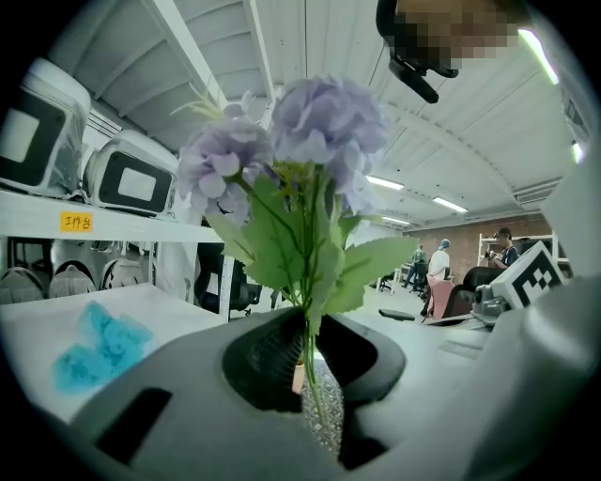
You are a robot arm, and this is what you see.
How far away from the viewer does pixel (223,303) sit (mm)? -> The estimated depth of pixel (223,303) from the camera is 611 millimeters.
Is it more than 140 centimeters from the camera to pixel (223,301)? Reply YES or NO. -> NO
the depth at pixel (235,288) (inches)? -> The distance between the lens and pixel (235,288) is 37.9 inches.
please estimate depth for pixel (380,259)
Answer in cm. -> The camera sees pixel (380,259) at a depth of 9.3 centimeters.
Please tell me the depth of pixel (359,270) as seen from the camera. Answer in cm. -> Pixel (359,270) has a depth from the camera of 9.5 centimeters.
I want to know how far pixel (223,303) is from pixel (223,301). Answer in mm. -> A string stretched from pixel (223,303) to pixel (223,301) would measure 17 millimeters.
